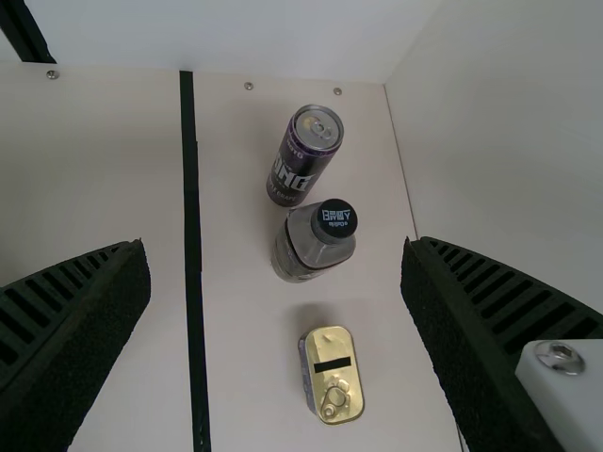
What gripper opening do I need for the purple can?
A) 2.1 in
B) 3.2 in
Answer: A
